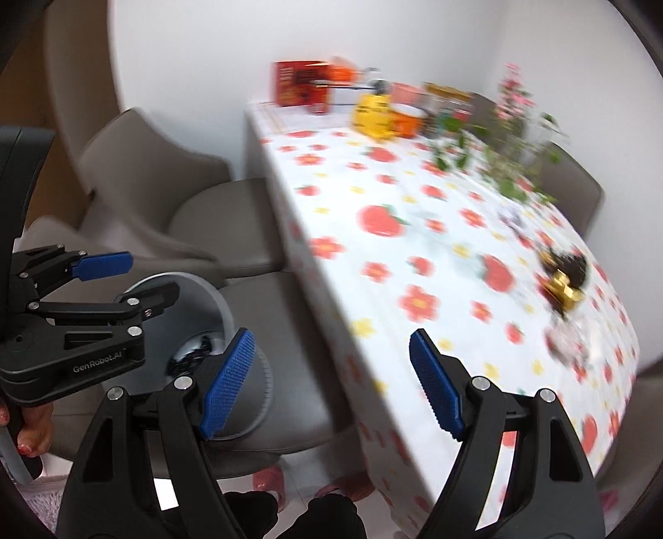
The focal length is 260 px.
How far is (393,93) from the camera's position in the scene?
67.5 centimetres

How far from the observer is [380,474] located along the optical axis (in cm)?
34.4

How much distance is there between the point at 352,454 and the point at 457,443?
765 millimetres

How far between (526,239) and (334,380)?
0.54m

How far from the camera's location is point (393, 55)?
774mm

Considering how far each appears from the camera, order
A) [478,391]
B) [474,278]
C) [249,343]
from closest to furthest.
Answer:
[478,391] → [249,343] → [474,278]

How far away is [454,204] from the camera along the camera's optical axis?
1.571 ft

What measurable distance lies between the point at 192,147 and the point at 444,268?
0.95 metres

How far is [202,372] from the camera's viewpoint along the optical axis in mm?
79

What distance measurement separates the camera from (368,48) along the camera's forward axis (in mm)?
727

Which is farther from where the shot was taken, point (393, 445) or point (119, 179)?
point (119, 179)

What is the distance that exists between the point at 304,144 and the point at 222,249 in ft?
1.27

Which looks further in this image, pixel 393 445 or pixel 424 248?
pixel 424 248

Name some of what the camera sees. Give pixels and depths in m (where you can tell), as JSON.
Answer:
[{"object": "wrappers", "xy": [563, 273]}, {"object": "chair seat", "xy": [289, 307], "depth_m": 0.625}]

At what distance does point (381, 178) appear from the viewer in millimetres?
502

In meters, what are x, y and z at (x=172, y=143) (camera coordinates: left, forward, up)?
(0.587, 0.729, 0.456)

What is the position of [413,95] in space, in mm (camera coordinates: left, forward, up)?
(-258, 637, 535)

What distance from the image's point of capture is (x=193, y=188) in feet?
2.81
